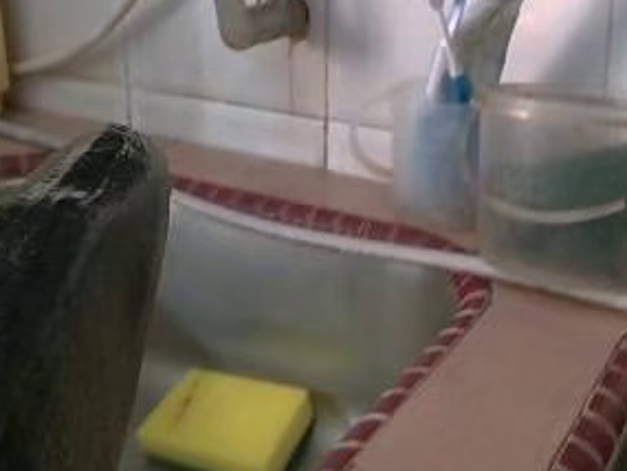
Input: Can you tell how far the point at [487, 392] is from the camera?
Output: 38.0 cm
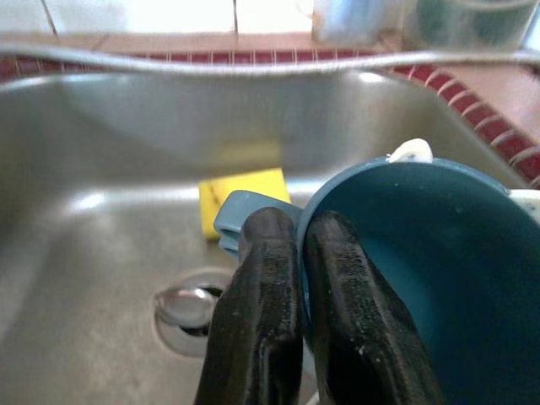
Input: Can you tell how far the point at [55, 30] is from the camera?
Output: 34.6 cm
